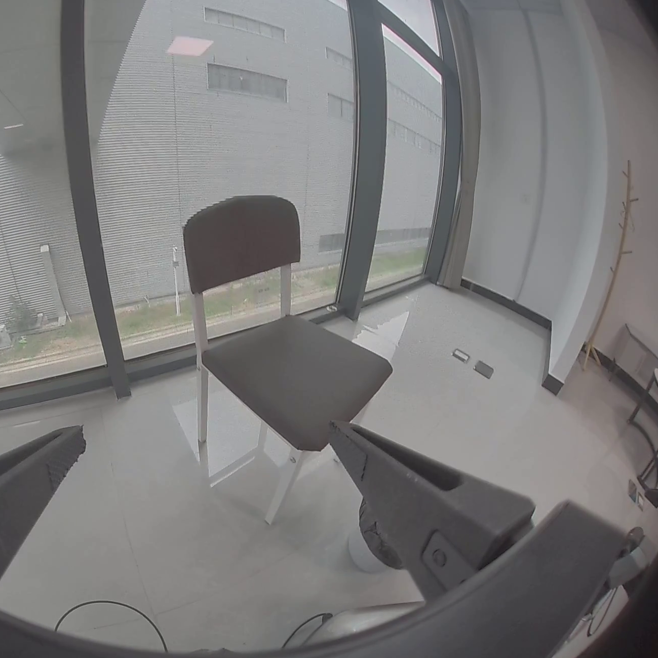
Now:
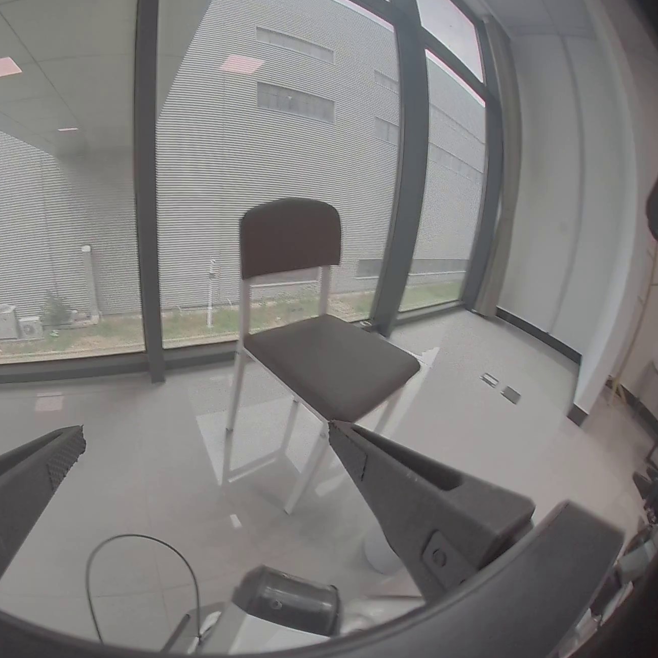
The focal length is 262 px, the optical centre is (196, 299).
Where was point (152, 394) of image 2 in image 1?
[119, 410]
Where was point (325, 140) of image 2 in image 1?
[278, 124]
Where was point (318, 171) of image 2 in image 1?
[272, 158]
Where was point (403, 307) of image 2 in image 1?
[369, 286]
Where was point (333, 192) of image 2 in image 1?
[290, 171]
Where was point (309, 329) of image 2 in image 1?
[273, 334]
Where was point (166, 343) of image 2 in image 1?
[129, 350]
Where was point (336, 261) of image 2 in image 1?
[295, 258]
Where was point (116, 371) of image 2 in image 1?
[79, 389]
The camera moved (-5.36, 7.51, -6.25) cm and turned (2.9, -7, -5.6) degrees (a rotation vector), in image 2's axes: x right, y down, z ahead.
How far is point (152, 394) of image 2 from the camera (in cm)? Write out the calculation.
In image 1: (119, 410)
Lens distortion: too large to triangulate
Estimated depth ≈ 108.1 cm
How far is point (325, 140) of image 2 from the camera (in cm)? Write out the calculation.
In image 1: (278, 124)
Lens distortion: too large to triangulate
Estimated depth ≈ 107.5 cm
